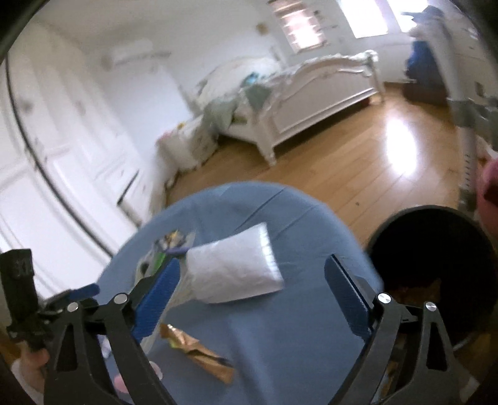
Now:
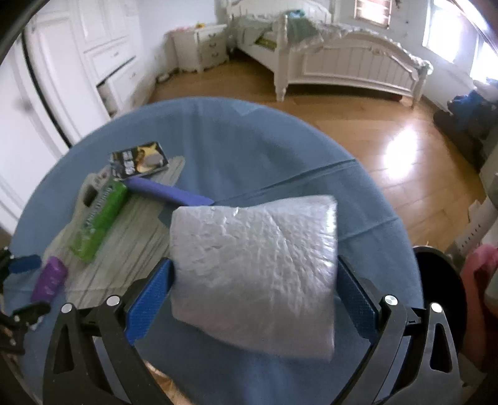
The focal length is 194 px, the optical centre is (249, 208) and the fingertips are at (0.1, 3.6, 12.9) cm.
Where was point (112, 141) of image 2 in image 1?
[150, 236]
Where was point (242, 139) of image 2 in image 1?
[222, 208]
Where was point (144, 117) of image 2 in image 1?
[165, 217]
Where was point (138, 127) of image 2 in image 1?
[164, 223]
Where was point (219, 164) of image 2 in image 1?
[212, 226]
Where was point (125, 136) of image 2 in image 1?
[158, 230]
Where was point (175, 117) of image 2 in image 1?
[184, 211]
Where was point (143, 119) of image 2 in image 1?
[165, 219]
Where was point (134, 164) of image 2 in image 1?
[167, 243]
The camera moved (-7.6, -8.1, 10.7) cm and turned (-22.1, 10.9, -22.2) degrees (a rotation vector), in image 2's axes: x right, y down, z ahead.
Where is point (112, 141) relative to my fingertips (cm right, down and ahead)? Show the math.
Match in image 1: (150, 236)
Lens distortion: too large to triangulate
Estimated depth ≈ 22.2 cm
Right of the camera ≈ -20.4 cm
Down from the camera ≈ -9.8 cm
Offset = (right, down, depth) − fingertips = (-20.4, -9.8, 22.2) − (0.1, 3.6, 12.9) = (-20.5, -13.4, 9.3) cm
Between the fingers? no
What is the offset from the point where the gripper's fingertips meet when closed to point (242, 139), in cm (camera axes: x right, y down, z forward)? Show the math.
Match in image 1: (222, 208)
Lens distortion: small
With the camera's turn undone = (222, 208) rotated by (22.1, -10.9, 22.2) degrees = (197, 109)
Shift in x = 197 − 242 = -45 px
Pixels from centre = 197 − 249 = -52 px
Depth = (focal length × move right − pixels from centre × move ahead) ÷ shift = (194 × (-7.6) − (-52) × 10.7) ÷ (-45) = (-1474.4 − (-556.4)) ÷ (-45) = -918 ÷ (-45) = 20.4 cm
Right of the camera ≈ -0.8 cm
Down from the camera ≈ -7.6 cm
Offset = (right, down, depth) − fingertips = (-0.8, -7.6, 20.4) − (0.1, 3.6, 12.9) = (-0.9, -11.2, 7.5) cm
Between the fingers? no
